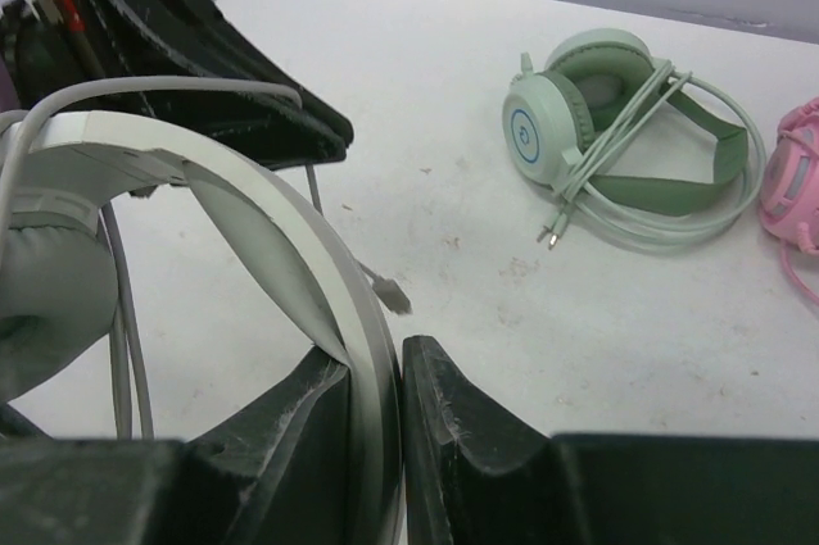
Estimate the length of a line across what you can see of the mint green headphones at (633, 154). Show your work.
Physical size ≈ 18.4 cm
Edge pixels: (632, 34), (634, 241)
Size in the image = √((634 − 632)² + (241 − 34)²) = 207 px
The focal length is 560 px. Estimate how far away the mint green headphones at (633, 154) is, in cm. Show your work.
Distance from the camera = focal length × physical size / size in the image = 560 × 18.4 / 207 = 49.8 cm
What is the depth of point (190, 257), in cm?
61.2
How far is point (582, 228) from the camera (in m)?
0.520
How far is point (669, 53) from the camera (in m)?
0.589
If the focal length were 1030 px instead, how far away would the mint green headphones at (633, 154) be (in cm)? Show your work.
Distance from the camera = focal length × physical size / size in the image = 1030 × 18.4 / 207 = 91.6 cm
